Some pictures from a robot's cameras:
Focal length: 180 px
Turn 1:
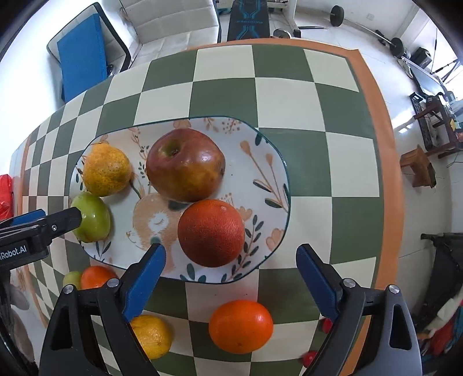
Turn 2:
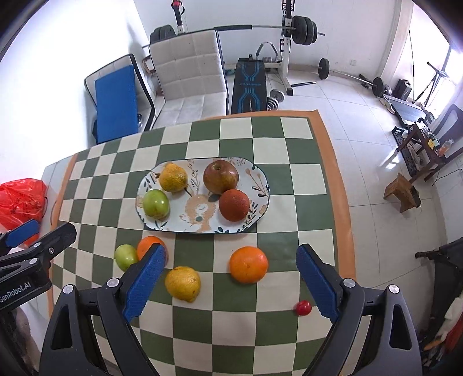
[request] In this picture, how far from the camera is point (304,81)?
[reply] 62.5 inches
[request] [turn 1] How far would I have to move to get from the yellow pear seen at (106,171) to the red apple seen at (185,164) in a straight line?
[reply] 3.5 inches
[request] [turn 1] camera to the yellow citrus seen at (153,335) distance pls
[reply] 5.3 inches
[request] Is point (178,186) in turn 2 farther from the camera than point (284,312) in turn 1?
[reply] yes
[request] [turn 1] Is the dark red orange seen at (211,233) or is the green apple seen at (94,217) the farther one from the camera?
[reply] the green apple
